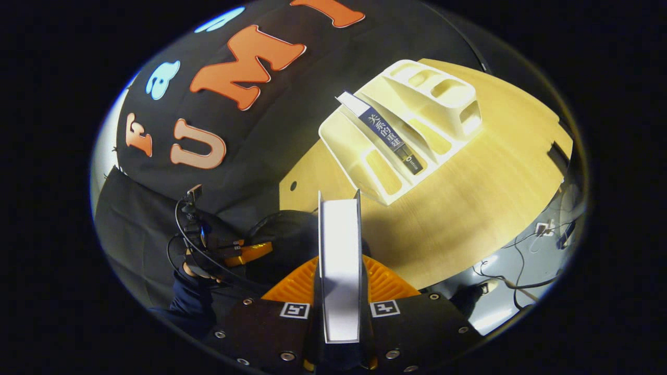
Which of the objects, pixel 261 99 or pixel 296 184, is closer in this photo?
pixel 261 99

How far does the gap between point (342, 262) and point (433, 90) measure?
37.9 cm

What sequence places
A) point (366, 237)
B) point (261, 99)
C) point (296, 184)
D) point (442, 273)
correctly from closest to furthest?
point (442, 273) → point (366, 237) → point (261, 99) → point (296, 184)

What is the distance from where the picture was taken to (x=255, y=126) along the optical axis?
1.931ft

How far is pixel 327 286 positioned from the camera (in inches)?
4.35

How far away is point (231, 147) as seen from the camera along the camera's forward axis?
0.629 m

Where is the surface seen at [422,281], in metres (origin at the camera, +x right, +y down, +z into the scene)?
(0.179, 0.208, 0.263)

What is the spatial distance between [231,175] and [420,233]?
88.9 cm

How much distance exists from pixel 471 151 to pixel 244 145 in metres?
0.817

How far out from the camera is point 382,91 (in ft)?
1.172

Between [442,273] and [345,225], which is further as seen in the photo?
[442,273]

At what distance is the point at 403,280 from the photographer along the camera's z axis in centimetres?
9.2

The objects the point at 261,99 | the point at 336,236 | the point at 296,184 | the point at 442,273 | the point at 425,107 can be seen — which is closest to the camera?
the point at 336,236

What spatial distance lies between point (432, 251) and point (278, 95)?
0.715 metres

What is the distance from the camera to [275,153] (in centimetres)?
76.0

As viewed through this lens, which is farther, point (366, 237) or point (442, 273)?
point (366, 237)

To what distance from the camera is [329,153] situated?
67.5cm

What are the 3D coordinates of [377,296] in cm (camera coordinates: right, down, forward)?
(2.5, 7.0, 7.8)

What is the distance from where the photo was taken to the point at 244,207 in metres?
1.032

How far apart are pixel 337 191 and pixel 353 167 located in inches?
6.51

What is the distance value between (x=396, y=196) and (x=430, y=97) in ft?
0.871

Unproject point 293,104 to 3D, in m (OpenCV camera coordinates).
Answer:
(-0.163, -0.389, 0.558)

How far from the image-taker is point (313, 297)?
3.18 inches
